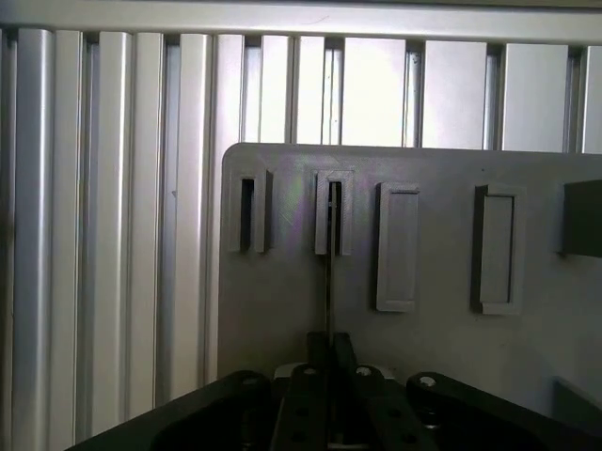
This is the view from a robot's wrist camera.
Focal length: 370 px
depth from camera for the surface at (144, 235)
Roughly 7.3 inches from the viewpoint.
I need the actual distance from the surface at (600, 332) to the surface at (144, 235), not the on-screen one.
About 8.9 inches apart.
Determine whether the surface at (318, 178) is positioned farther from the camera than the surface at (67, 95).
no
